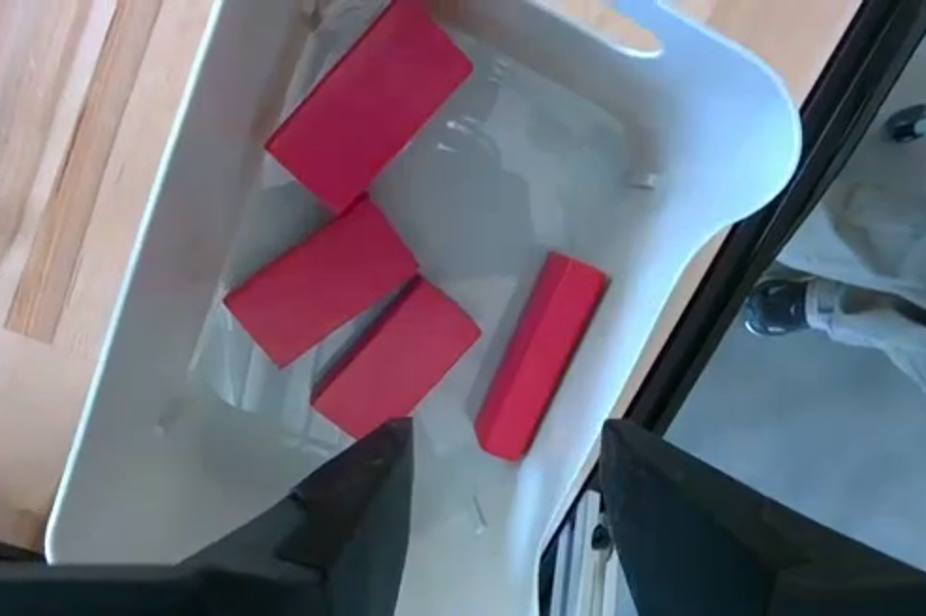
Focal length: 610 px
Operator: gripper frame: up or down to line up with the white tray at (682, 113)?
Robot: Up
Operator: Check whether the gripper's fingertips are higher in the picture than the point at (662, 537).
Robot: Yes
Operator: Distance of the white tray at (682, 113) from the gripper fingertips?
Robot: Around 0.13 m
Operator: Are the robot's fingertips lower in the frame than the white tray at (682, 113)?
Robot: Yes
